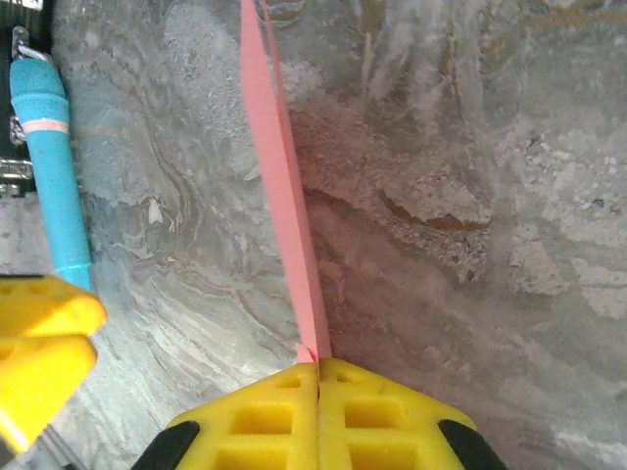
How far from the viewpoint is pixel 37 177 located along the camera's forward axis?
1.154 feet

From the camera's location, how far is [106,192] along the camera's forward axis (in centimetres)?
33.3

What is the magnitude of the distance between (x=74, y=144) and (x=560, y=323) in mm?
432

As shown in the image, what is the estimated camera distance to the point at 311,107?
159 millimetres

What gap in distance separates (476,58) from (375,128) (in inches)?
1.55

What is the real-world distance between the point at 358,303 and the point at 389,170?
5.3 cm

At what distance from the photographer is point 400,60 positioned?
0.423ft

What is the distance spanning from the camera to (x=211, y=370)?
23.5cm

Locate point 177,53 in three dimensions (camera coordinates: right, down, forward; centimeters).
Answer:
(-8.2, -11.0, 22.9)

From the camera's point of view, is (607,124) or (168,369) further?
(168,369)

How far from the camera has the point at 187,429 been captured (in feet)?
0.203

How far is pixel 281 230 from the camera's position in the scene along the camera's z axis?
16.9cm

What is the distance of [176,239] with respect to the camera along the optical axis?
25.0 centimetres

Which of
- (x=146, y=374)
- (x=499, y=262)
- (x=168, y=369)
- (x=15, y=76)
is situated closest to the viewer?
(x=499, y=262)

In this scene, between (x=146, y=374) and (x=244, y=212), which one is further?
(x=146, y=374)

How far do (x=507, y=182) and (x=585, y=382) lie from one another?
2.26 inches

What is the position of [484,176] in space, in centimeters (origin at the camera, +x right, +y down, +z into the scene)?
(5.1, -1.8, 11.4)
